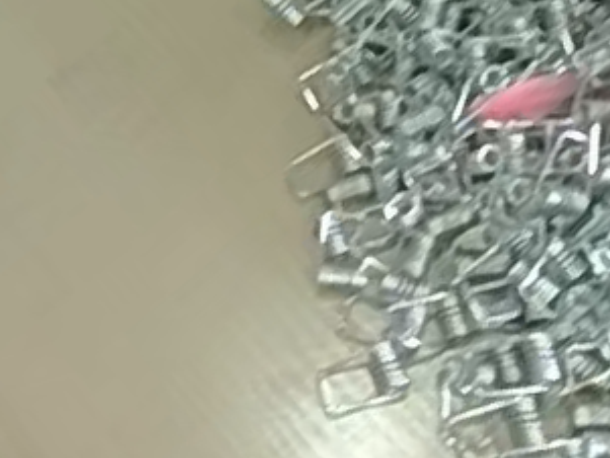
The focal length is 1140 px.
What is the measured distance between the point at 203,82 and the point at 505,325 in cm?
12.5

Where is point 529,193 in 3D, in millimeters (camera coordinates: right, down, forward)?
(64, -10, 331)

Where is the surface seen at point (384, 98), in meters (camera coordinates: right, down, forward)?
(0.025, -0.041, 0.356)

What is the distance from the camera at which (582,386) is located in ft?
1.01

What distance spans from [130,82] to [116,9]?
0.03m

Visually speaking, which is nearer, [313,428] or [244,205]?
[313,428]

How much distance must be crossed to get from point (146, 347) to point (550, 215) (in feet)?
0.39

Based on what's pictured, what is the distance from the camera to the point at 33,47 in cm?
37.6

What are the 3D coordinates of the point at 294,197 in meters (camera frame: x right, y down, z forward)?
(-0.003, -0.010, 0.344)

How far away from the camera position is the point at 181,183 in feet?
1.15

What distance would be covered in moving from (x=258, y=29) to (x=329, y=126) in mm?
49

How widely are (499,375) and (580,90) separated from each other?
0.09m

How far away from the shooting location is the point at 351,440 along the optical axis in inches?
12.27

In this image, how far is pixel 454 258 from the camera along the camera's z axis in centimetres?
33.0

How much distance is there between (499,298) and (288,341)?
0.06m

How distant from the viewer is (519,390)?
0.31 m

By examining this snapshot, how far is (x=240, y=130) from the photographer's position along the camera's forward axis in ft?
1.18

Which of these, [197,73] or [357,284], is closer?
[357,284]

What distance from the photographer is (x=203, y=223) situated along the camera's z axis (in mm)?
344

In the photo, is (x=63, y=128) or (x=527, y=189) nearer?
(x=527, y=189)

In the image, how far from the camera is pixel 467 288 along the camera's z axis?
12.79 inches
